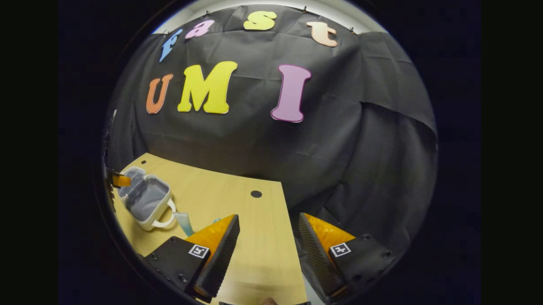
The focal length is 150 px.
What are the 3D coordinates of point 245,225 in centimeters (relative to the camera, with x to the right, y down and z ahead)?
(-9.3, 29.9, 45.5)

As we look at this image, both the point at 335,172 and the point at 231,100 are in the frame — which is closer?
the point at 231,100

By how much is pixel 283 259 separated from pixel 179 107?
0.91 metres

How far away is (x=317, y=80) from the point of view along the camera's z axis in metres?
0.62

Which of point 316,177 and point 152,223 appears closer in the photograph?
point 152,223

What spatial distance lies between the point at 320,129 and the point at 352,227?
0.69 meters

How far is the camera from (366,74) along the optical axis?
2.001 feet

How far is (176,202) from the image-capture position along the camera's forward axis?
470 mm

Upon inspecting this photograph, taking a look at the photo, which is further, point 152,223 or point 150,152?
point 150,152

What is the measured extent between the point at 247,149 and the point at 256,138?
82 mm

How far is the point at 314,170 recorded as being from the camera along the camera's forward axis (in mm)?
787

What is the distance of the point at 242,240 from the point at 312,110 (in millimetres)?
703

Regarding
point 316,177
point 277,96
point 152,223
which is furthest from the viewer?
point 316,177

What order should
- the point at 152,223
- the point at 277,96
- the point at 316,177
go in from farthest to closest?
the point at 316,177
the point at 277,96
the point at 152,223

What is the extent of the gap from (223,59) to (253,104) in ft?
1.09

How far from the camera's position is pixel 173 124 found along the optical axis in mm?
667

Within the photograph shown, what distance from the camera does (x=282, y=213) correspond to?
0.56m

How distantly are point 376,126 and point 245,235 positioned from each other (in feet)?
2.77

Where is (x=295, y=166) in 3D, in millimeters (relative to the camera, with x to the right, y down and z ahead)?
(130, 83, 773)

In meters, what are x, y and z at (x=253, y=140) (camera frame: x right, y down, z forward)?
(-0.090, -0.068, 0.711)

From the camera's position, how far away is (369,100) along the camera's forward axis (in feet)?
2.08

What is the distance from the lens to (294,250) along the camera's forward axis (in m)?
0.37

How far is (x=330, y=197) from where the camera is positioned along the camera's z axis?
2.867 ft
